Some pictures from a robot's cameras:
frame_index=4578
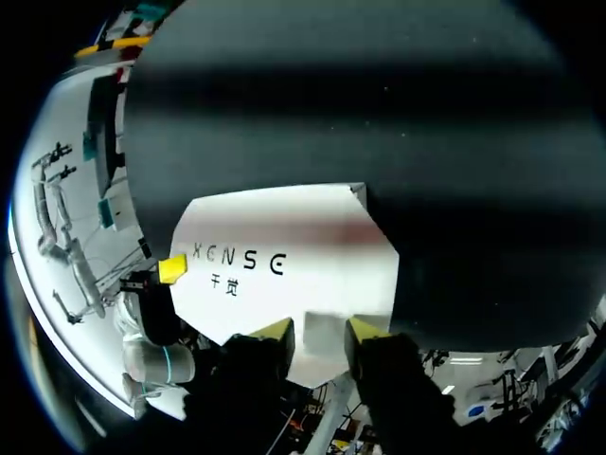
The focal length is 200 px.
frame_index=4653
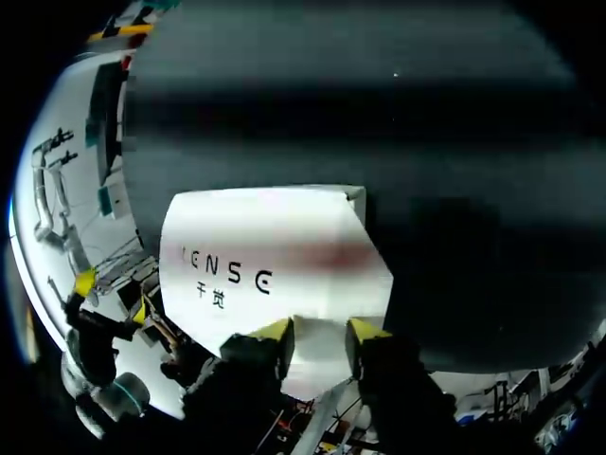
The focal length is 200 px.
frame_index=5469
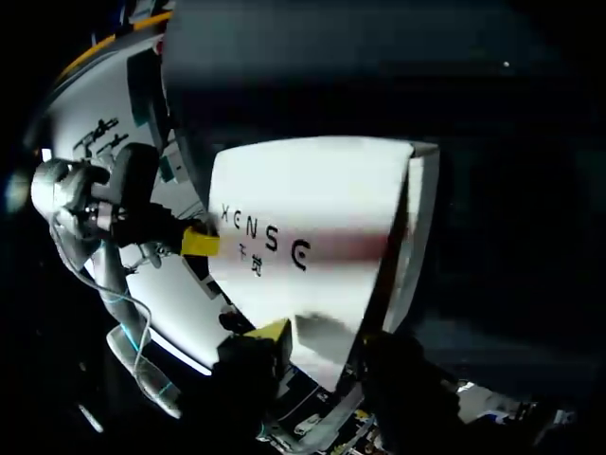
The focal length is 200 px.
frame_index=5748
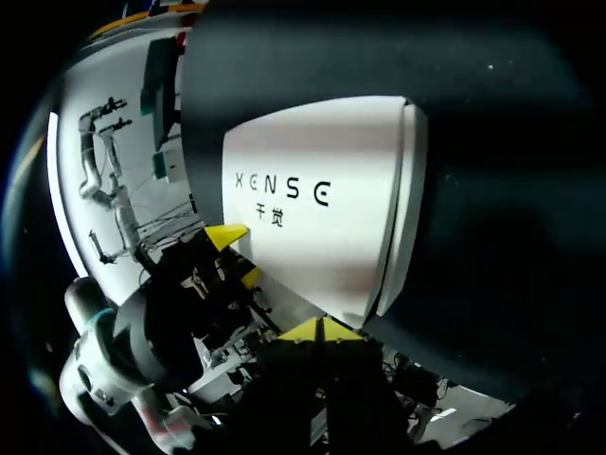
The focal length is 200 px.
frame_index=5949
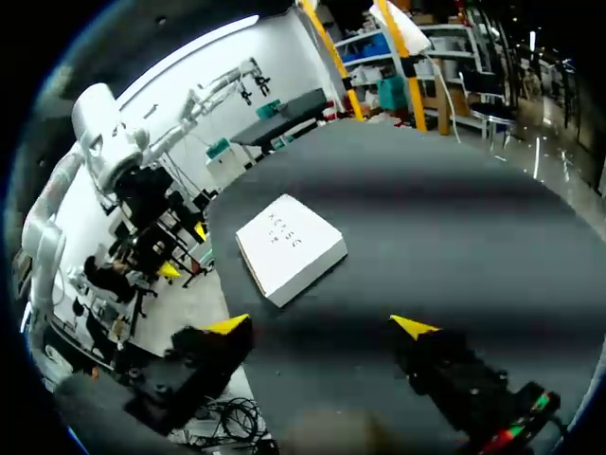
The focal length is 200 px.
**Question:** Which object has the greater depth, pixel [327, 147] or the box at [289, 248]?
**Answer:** pixel [327, 147]

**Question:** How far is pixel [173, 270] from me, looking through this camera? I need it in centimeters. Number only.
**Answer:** 25.0

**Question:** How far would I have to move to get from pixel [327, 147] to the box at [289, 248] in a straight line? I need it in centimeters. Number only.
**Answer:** 46.9

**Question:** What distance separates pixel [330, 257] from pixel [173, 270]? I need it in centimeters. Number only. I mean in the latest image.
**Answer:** 25.0

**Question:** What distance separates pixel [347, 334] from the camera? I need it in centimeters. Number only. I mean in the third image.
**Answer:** 9.7

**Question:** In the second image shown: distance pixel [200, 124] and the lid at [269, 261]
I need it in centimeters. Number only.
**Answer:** 19.5

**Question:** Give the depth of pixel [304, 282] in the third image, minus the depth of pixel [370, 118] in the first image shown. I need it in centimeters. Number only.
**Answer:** -2.5

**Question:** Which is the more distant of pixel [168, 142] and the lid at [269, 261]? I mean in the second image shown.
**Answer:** pixel [168, 142]

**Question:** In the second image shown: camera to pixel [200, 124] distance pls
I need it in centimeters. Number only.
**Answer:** 17.4

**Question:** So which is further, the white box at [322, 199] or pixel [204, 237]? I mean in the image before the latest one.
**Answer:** pixel [204, 237]

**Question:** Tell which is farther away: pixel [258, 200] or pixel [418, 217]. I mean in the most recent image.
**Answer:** pixel [258, 200]

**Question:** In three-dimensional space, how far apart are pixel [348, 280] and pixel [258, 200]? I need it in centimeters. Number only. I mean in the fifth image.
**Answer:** 39.0

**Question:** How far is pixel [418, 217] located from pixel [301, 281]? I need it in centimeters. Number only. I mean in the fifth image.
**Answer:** 22.3

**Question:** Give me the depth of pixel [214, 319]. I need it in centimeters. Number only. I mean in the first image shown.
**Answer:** 16.3

